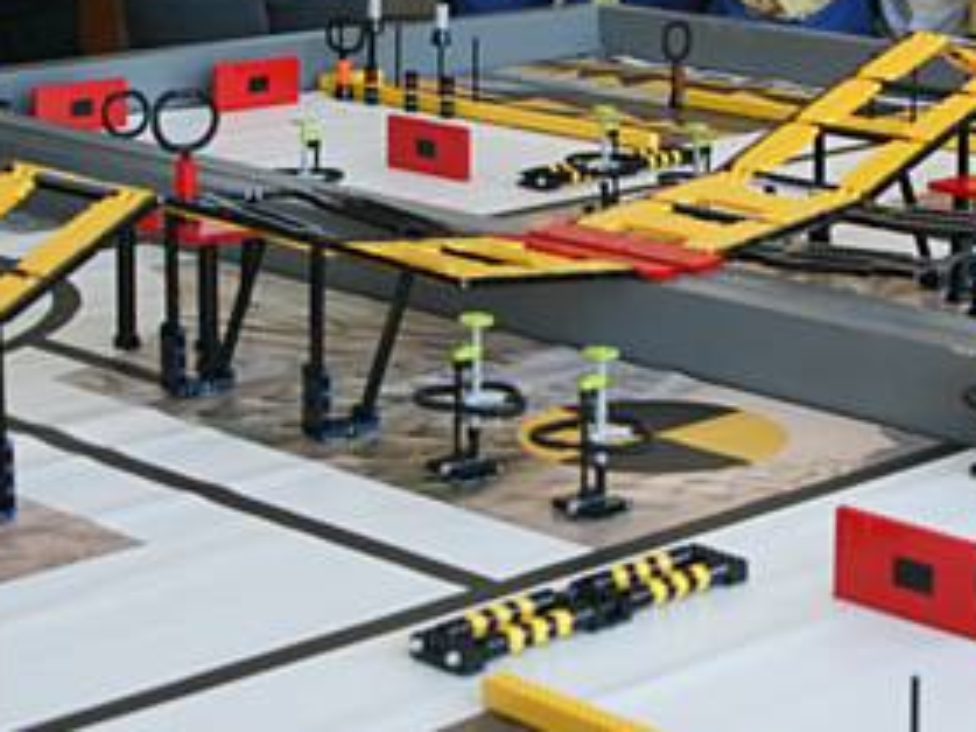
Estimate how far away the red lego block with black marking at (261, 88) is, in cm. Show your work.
Edge pixels: (209, 88), (301, 80)
True size ≈ 13.0 cm
Size in the image = √((301 − 209)² + (88 − 80)²) = 92 px
Focal length ≈ 2660 px
Distance = focal length × true size ÷ size in the image = 2660 × 13.0 ÷ 92 = 375.9 cm
